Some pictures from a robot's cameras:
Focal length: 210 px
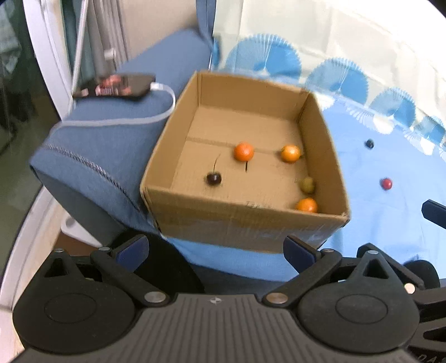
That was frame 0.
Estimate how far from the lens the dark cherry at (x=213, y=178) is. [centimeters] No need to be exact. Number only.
36

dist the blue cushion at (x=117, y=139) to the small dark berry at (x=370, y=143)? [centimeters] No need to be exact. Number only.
64

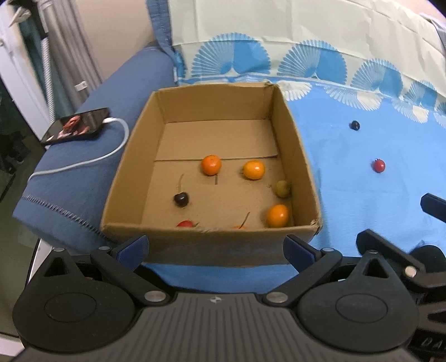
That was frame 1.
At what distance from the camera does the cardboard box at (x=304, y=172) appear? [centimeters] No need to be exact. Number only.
27

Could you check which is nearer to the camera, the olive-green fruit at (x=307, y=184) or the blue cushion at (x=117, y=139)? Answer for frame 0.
blue cushion

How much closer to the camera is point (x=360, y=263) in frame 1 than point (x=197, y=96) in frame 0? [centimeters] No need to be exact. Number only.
40

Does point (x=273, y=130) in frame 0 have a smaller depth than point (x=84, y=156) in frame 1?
no

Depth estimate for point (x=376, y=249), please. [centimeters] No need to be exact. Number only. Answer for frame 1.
9

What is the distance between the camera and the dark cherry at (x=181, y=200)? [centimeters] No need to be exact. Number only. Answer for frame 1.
35

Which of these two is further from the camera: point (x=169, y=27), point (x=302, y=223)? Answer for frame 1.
point (x=169, y=27)

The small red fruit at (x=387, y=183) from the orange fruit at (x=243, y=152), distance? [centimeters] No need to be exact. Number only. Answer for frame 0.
40

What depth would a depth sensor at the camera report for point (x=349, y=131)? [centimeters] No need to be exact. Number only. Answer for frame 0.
53

